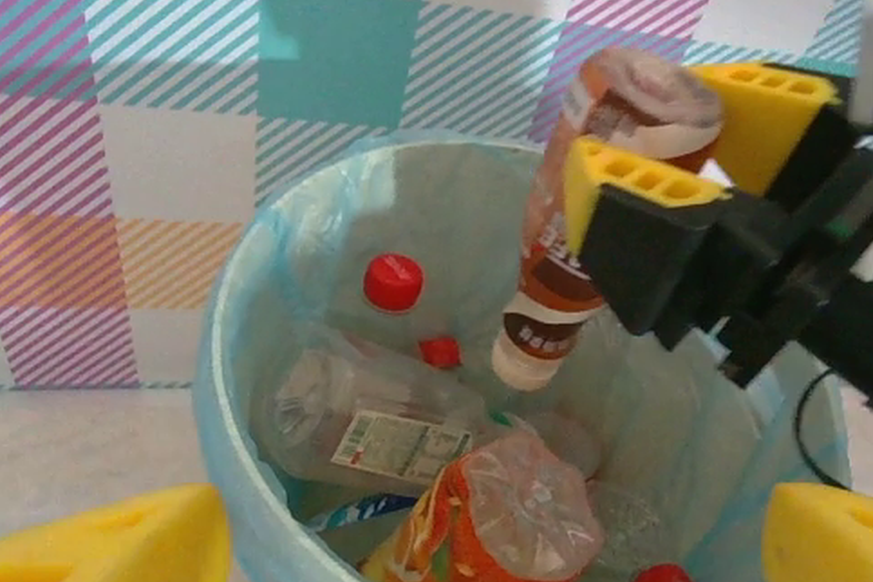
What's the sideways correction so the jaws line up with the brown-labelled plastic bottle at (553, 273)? Right by 1.0 in
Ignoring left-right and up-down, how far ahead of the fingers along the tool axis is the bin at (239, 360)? 6.0 in
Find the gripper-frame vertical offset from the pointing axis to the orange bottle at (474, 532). Down by 4.8 in
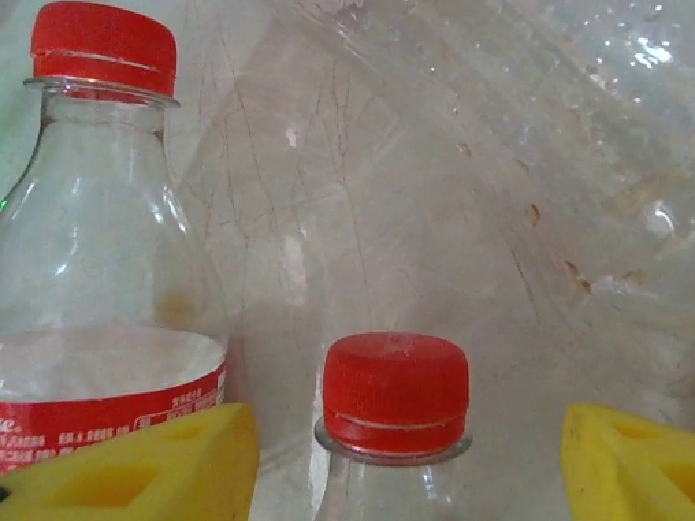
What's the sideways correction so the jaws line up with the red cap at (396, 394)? Left by 0.1 in
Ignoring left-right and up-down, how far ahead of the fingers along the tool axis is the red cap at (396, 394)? 0.3 in
